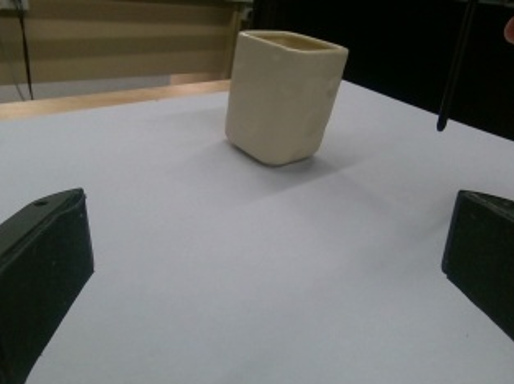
The width across the cream square cup works out to 9.7 cm.
